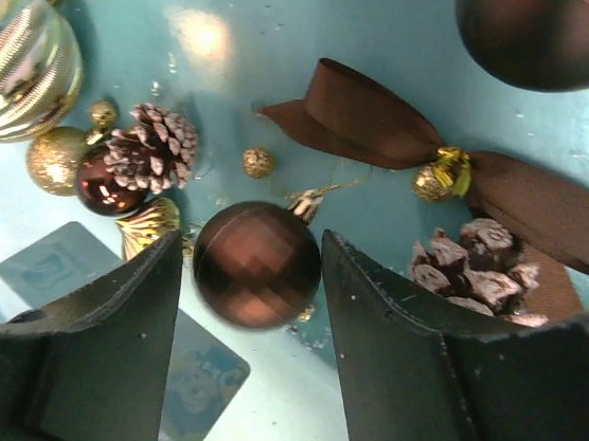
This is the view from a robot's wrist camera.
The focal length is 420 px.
[request] Explaining to a person looking back at the camera: is the pinecone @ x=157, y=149 on their left or right relative to the brown faceted ball @ x=255, y=252?
[reply] Right.
[request] Which would be less likely to stick out past the edges of a small coaster if placed on it, the brown faceted ball @ x=255, y=252 or the gold ribbed ball @ x=257, y=160?
[reply] The gold ribbed ball.
[request] With columns numbered from the left edge, is the column shift that would bring the pinecone to the centre positive or negative?
[reply] Positive.
